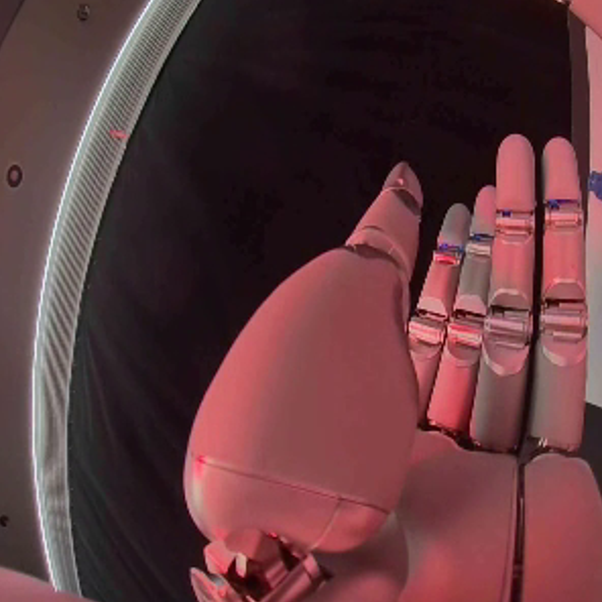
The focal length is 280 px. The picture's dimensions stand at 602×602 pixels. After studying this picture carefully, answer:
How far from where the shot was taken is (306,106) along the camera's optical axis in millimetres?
687

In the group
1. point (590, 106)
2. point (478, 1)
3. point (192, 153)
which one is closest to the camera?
point (590, 106)

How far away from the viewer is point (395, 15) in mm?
596

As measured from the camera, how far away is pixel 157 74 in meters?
1.061

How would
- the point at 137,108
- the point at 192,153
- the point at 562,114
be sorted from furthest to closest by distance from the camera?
1. the point at 137,108
2. the point at 192,153
3. the point at 562,114

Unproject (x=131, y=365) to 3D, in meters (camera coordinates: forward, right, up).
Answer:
(0.912, -0.611, -0.189)

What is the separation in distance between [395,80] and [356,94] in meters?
0.106

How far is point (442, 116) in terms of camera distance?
0.530 metres

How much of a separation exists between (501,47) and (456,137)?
28.6 cm

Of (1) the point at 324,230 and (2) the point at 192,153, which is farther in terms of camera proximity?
(2) the point at 192,153

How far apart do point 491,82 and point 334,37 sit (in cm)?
46.7

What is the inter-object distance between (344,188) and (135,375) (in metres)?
0.853

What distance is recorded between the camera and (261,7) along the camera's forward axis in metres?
0.825

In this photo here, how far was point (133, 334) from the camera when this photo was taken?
3.002ft

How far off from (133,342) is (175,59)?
3.116 ft

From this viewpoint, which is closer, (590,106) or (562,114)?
(590,106)

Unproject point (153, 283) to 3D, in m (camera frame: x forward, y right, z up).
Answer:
(0.883, -0.497, 0.036)

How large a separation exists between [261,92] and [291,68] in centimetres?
11.1

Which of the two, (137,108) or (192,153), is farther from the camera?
(137,108)

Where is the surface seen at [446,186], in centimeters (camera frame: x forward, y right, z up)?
(52.0, 31.0, 20.0)

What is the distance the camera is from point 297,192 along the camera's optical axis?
67.4 centimetres

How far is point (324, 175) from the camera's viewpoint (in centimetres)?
64.6

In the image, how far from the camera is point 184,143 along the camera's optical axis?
34.97 inches
